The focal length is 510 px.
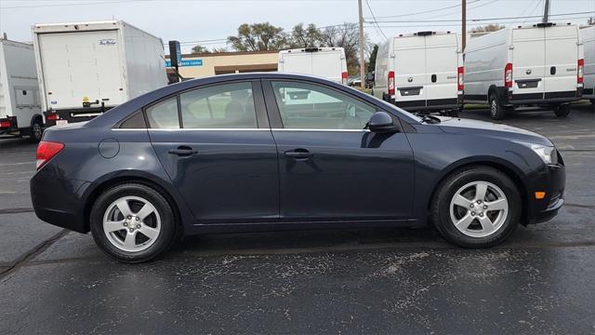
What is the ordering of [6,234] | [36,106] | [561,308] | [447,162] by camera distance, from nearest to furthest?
[561,308] → [447,162] → [6,234] → [36,106]

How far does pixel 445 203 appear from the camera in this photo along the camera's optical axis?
422cm

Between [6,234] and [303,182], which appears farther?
[6,234]

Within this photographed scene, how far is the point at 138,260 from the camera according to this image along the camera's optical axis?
4285 mm

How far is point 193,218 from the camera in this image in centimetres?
425

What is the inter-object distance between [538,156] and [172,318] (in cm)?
319

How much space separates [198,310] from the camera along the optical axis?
3.44 m

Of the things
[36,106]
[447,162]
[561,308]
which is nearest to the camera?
[561,308]

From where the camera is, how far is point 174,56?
41.3ft

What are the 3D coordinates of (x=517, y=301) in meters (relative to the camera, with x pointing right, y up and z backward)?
(1.47, -0.89, -3.39)

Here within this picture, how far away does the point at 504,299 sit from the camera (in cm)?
343

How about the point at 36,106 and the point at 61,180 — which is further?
the point at 36,106

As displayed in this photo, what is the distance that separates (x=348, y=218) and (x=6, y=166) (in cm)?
962

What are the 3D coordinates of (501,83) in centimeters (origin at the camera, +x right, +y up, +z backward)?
(595, 245, -1481)

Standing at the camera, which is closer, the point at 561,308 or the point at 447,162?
the point at 561,308

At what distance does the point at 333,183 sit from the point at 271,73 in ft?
3.60

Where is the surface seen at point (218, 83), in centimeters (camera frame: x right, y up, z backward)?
(-68, 72, -438)

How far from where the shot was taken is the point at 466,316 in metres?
3.21

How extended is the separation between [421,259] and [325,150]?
3.90ft

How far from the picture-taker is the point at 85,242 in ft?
16.5

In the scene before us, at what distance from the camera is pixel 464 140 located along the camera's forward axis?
4219mm

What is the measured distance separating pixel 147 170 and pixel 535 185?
3205 mm

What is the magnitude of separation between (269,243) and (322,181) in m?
0.95
